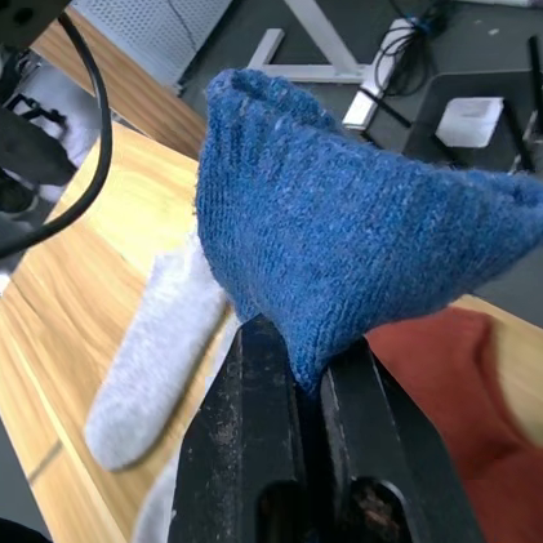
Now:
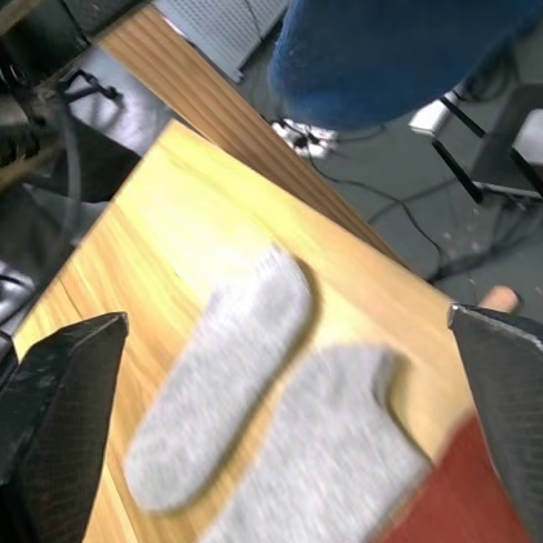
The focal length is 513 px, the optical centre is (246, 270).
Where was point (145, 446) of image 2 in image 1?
[103, 411]
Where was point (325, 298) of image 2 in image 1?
hidden
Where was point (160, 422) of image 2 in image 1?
[115, 387]
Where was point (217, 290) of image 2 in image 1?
[157, 262]
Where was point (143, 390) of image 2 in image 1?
[98, 364]
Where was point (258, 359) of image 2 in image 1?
[199, 316]
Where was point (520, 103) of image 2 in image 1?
[438, 94]
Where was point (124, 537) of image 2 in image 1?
[90, 496]
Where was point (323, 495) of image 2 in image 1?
hidden
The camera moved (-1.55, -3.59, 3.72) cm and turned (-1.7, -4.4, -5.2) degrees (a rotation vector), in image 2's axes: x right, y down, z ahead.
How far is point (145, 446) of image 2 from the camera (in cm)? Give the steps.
In image 1: (103, 411)
Lens distortion: small
With the camera's turn undone = (103, 411) rotated by (1.7, 4.4, 5.2) degrees = (134, 381)
Disparity in y = 381 - 446 = -65 px
Pixels from centre = 381 - 270 = 111 px
Depth = (focal length * move down - pixels from centre * move ahead) / disparity = (513 * (-3.59) - 111 * 3.72) / (-65) = (-1841.67 - 412.92) / (-65) = -2254.59 / (-65) = 34.7 cm
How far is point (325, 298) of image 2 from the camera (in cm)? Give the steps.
In image 1: hidden, so can't triangulate
Estimated depth: about 31.8 cm
